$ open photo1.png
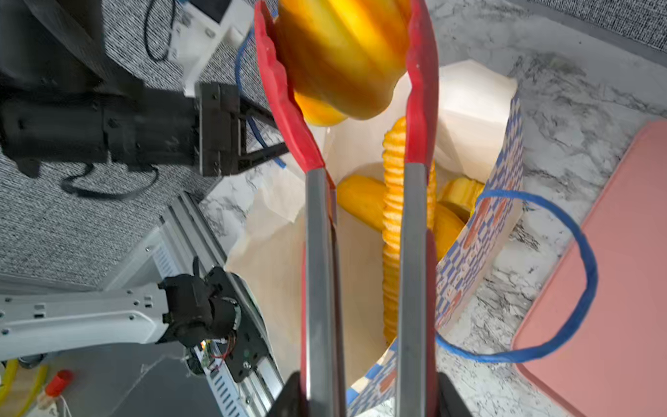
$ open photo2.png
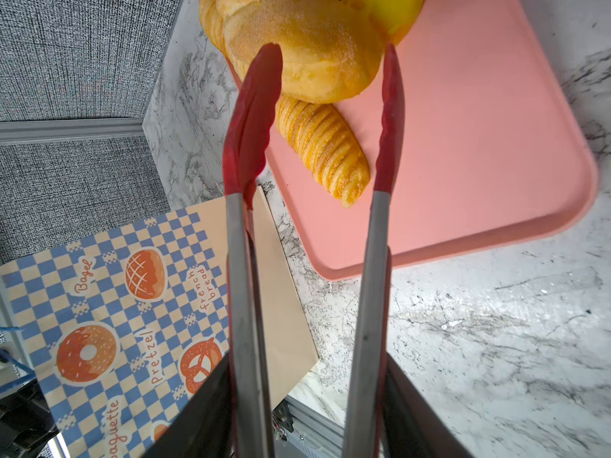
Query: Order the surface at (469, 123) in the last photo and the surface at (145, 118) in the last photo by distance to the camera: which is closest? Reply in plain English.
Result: Out of the surface at (469, 123) in the last photo and the surface at (145, 118) in the last photo, closest to the camera is the surface at (469, 123) in the last photo.
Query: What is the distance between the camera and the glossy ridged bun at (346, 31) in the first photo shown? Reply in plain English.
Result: The depth of the glossy ridged bun at (346, 31) in the first photo shown is 4.7 inches.
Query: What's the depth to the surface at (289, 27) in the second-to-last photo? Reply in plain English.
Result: The distance from the camera to the surface at (289, 27) in the second-to-last photo is 4.9 inches.
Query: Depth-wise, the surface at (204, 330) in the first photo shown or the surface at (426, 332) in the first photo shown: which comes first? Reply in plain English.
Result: Between the surface at (204, 330) in the first photo shown and the surface at (426, 332) in the first photo shown, the one more in the foreground is the surface at (426, 332) in the first photo shown.
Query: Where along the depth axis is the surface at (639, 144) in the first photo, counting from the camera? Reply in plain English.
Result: The camera sees the surface at (639, 144) in the first photo at a depth of 16.1 inches.
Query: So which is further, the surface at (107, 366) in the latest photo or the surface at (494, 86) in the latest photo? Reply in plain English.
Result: Between the surface at (494, 86) in the latest photo and the surface at (107, 366) in the latest photo, the one that lies farther from the camera is the surface at (107, 366) in the latest photo.
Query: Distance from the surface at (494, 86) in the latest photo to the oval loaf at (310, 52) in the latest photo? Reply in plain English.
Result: The estimated distance from the surface at (494, 86) in the latest photo to the oval loaf at (310, 52) in the latest photo is 4.9 inches.
